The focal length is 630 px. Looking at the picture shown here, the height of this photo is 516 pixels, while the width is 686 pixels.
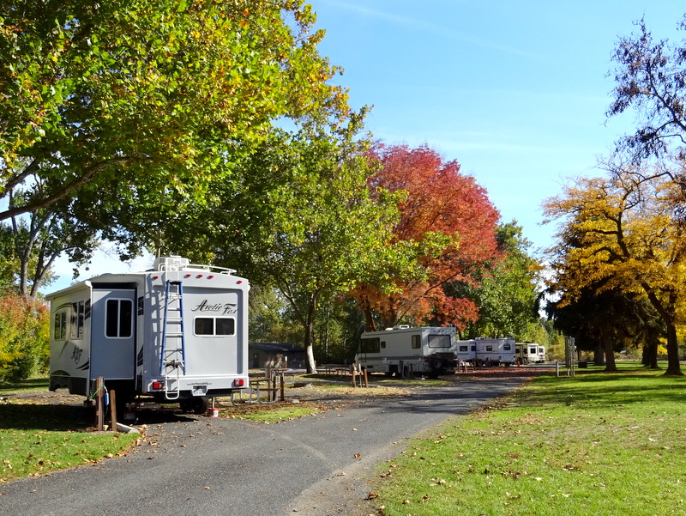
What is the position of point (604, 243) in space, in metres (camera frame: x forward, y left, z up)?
(29.59, -12.36, 0.69)

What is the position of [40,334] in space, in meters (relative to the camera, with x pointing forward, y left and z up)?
(33.16, 15.98, -4.03)

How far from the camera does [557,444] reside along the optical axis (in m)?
9.91

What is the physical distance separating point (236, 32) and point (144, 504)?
11.8 meters

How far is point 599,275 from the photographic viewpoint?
27.8m

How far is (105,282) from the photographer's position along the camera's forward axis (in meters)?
13.1

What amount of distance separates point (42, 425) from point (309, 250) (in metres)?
14.5

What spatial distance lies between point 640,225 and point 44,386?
87.8ft

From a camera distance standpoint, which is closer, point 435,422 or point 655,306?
point 435,422

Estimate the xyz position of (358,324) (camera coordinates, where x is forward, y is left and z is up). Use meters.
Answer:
(55.97, -1.42, -5.89)

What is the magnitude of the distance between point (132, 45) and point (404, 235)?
73.6 feet

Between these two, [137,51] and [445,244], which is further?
[445,244]

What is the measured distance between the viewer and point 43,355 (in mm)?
34281

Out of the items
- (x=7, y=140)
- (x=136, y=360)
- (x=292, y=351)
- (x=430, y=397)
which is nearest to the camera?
(x=7, y=140)

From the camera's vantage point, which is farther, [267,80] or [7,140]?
[267,80]

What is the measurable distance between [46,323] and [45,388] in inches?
379

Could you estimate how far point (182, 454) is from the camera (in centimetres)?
948

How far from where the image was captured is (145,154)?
12.8 metres

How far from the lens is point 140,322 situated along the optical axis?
13.1 meters

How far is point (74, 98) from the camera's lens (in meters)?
12.9

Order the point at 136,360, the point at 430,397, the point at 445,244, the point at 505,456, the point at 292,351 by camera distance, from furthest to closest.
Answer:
1. the point at 292,351
2. the point at 445,244
3. the point at 430,397
4. the point at 136,360
5. the point at 505,456

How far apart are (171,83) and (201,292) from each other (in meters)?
4.38

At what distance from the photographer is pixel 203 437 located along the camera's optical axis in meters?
11.3
